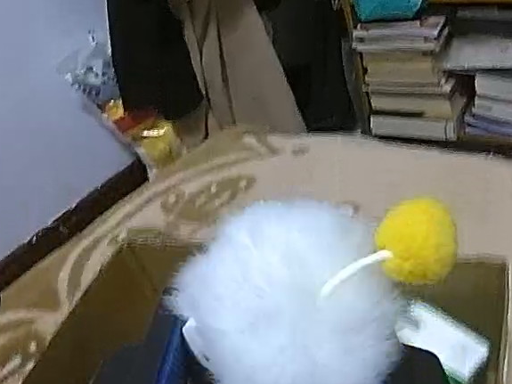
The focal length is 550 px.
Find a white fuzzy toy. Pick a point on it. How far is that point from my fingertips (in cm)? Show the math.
Where the fingertips would meet: at (275, 315), depth ≈ 12.9 cm
White fuzzy toy: at (298, 362), depth ≈ 9.3 cm
Ahead = object depth − fingertip depth = 9.3 − 12.9 = -3.6 cm
Right of the fingertips ≈ 0.4 cm
Down from the fingertips ≈ -0.1 cm
Straight-line distance = √(ahead² + right² + down²) = √((-3.6)² + 0.4² + (-0.1)²) = 3.6 cm
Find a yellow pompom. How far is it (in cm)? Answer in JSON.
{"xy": [412, 254], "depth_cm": 9.8}
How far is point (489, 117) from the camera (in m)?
1.124
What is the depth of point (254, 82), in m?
1.258
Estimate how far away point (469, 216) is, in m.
0.471
